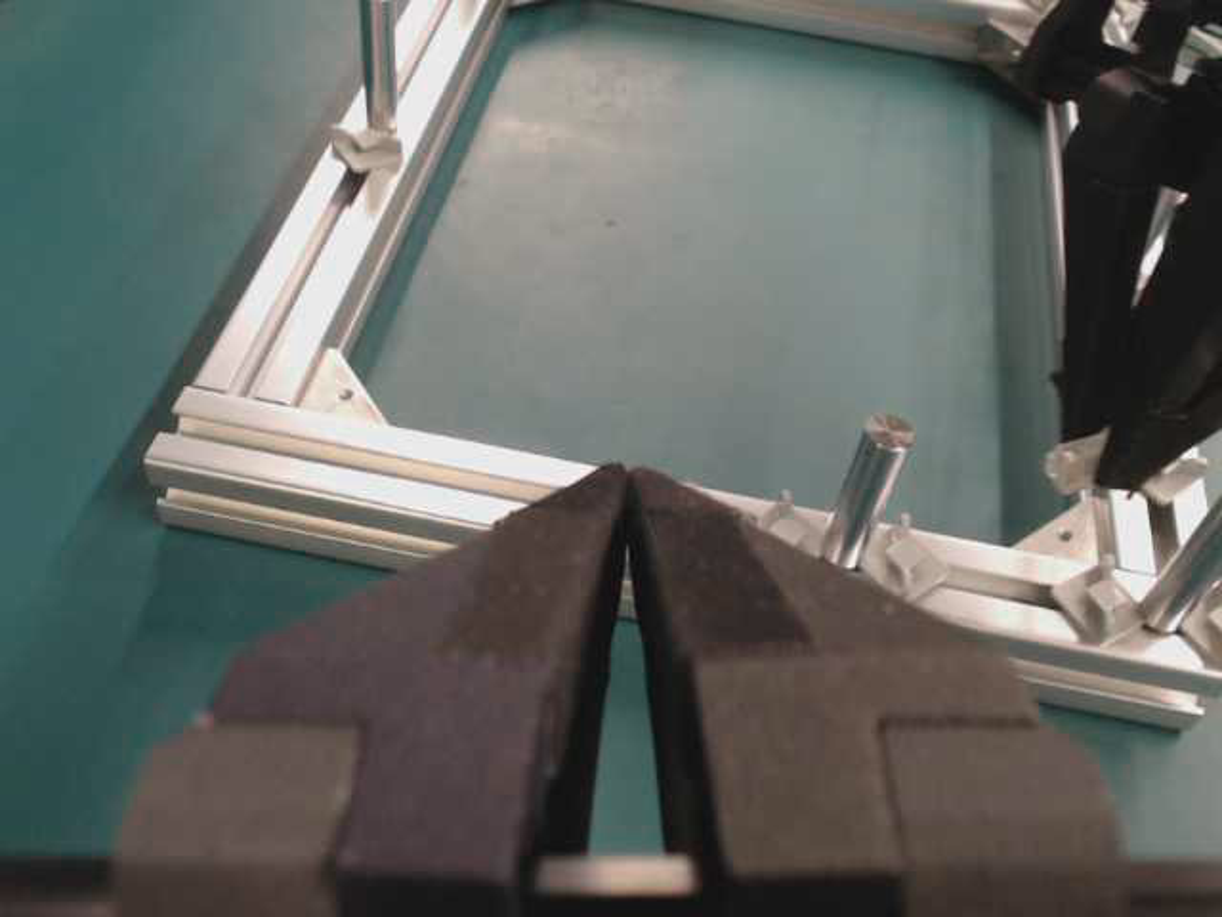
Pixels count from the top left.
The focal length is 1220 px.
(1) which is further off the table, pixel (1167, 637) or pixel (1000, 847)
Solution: Pixel (1000, 847).
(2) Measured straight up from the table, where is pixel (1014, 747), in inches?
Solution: 9.4 in.
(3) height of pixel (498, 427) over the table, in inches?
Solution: 0.0 in.
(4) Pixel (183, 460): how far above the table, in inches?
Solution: 1.0 in.
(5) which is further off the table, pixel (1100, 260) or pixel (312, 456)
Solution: Pixel (1100, 260).
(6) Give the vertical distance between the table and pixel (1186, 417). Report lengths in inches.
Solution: 3.8 in.
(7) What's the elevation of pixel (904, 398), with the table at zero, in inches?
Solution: 0.0 in.
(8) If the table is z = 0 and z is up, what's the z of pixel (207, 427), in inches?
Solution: 0.9 in.
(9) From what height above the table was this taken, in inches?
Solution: 11.5 in.
